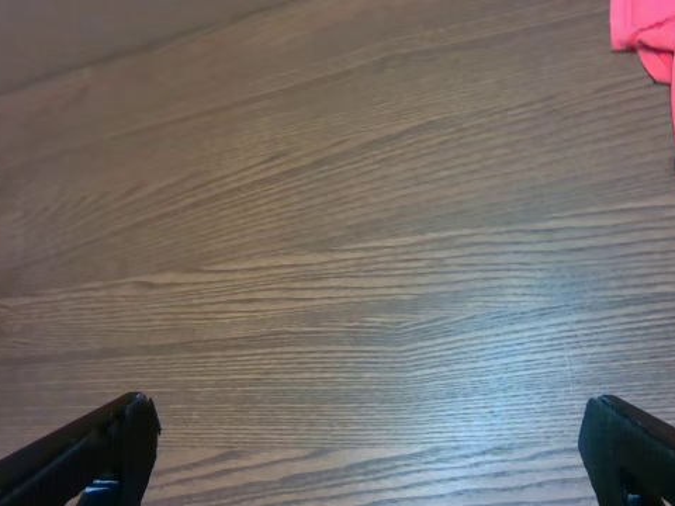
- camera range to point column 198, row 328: 42 cm
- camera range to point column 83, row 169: 60 cm
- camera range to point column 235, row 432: 36 cm
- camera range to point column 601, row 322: 29 cm
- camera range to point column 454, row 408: 31 cm
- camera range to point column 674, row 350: 27 cm
